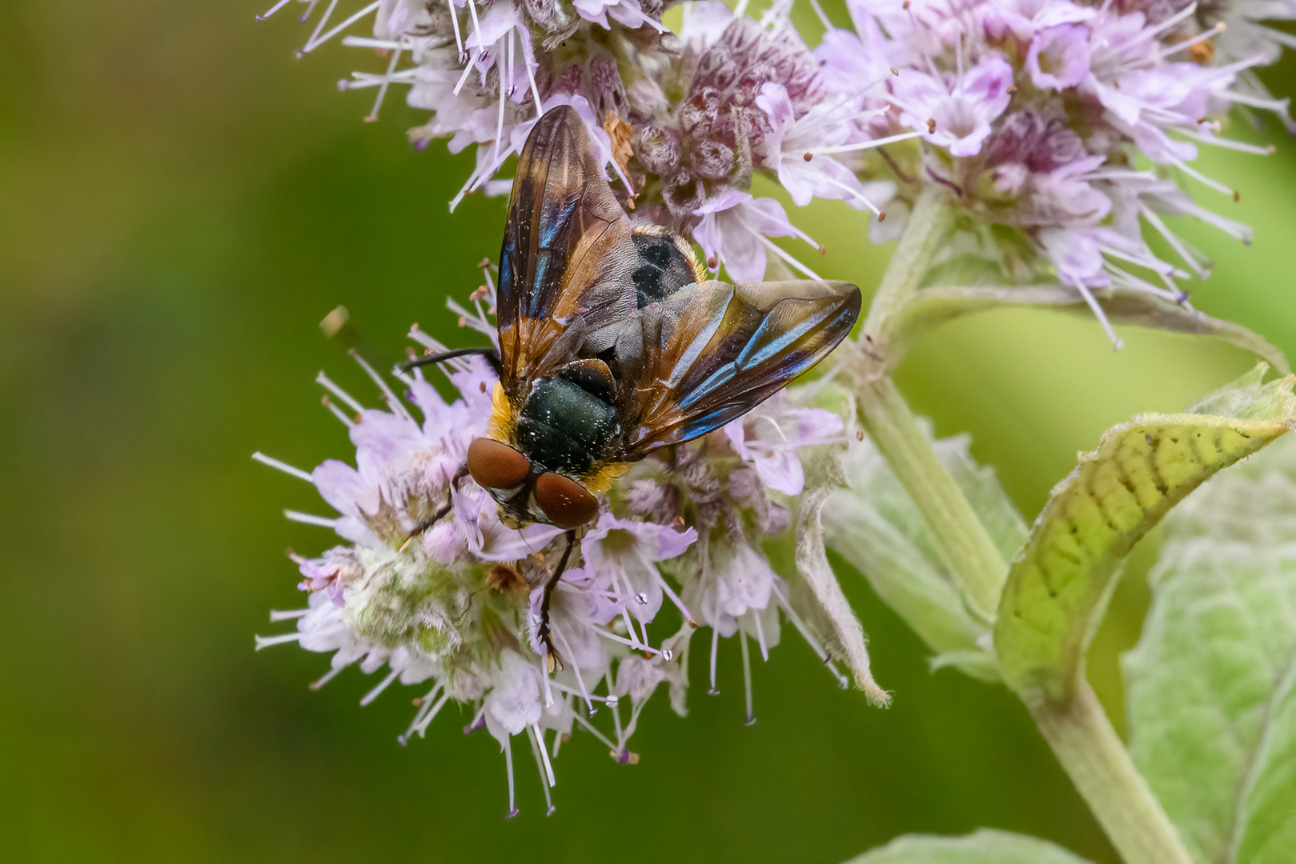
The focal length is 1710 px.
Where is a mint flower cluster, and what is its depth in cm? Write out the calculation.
Position in the image: (504, 571)
Endpoints: (292, 556), (816, 613)
Apparent span = sqrt((816 - 292)^2 + (613 - 556)^2) = 527 px
Real span ≈ 1.3 cm
Depth = focal length * real span / apparent span = 1710 * 1.3 / 527 = 4.2 cm
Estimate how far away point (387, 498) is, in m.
0.041
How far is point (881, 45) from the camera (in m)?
0.045
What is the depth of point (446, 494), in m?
0.041
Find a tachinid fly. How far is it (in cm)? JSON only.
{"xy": [617, 340], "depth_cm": 4.1}
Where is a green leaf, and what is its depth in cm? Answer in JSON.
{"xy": [1073, 305], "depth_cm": 4.4}
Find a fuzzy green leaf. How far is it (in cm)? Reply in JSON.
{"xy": [911, 550], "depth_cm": 4.9}
